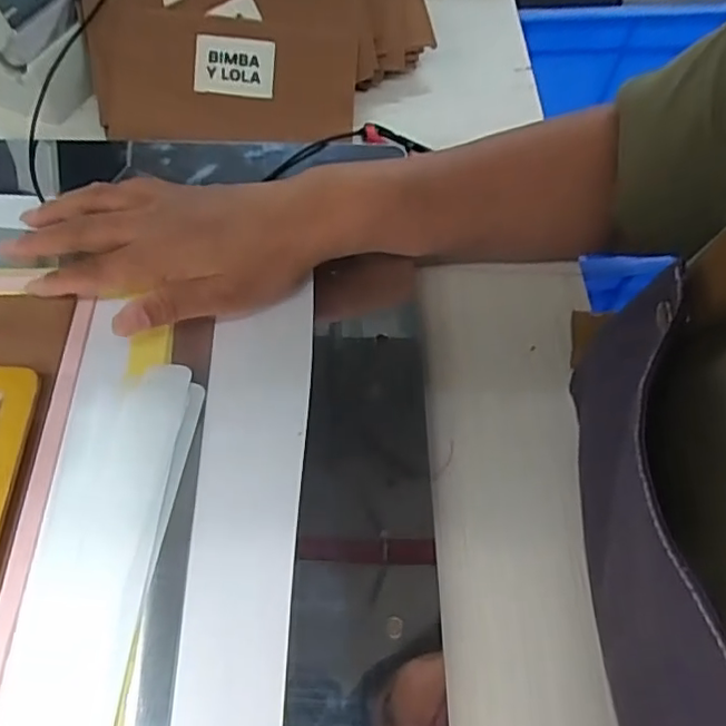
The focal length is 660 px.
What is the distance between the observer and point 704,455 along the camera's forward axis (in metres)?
0.23

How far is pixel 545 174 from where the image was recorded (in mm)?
392

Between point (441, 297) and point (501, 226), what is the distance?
0.07 m

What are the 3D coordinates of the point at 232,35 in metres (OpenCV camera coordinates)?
(-0.099, -0.245, 0.500)

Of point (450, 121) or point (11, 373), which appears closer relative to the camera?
point (11, 373)

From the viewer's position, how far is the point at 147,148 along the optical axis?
0.46 m

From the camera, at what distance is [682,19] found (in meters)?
0.72

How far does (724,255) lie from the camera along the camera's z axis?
248mm

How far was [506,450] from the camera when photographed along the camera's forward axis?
14.51 inches

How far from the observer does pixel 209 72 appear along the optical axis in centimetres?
50.1

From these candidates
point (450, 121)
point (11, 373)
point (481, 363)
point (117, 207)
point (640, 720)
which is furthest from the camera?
point (450, 121)

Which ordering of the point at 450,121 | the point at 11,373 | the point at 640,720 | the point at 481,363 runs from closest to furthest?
the point at 640,720
the point at 11,373
the point at 481,363
the point at 450,121

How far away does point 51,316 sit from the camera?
37.0cm

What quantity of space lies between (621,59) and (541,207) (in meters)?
0.46

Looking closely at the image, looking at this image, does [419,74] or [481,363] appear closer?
[481,363]

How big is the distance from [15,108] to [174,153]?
0.16m

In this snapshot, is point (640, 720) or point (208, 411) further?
point (208, 411)

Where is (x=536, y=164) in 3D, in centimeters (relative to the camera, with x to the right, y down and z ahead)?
(9.8, -11.3, 39.3)

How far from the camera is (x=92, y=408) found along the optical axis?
1.138 ft

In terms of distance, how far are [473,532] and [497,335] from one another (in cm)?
16.2

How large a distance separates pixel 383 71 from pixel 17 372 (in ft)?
1.22

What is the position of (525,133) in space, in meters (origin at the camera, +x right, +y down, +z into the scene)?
(0.097, -0.139, 0.416)

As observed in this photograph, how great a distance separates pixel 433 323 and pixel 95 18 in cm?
33.7
